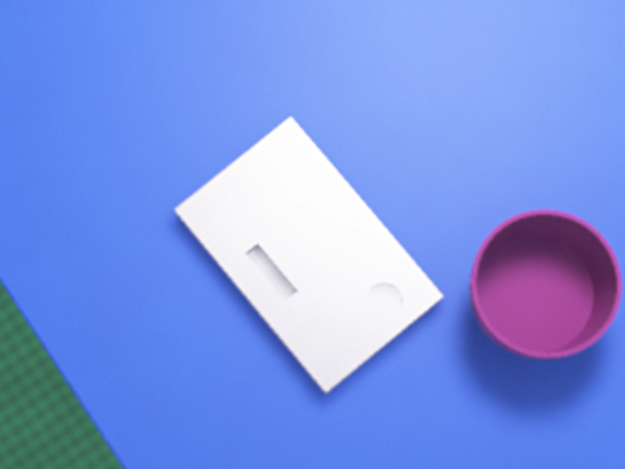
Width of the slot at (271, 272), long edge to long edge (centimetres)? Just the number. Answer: 1
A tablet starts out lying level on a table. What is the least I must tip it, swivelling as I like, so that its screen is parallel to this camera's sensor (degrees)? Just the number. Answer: 12
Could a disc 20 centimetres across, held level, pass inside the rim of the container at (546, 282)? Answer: No
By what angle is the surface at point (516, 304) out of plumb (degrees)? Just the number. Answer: 90
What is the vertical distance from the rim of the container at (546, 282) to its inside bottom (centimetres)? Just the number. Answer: 4
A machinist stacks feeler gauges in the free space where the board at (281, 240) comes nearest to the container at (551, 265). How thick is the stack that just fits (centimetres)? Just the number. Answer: 2
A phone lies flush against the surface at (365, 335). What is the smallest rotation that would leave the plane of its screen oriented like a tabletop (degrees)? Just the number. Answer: 0
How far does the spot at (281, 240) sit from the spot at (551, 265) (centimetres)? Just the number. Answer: 19
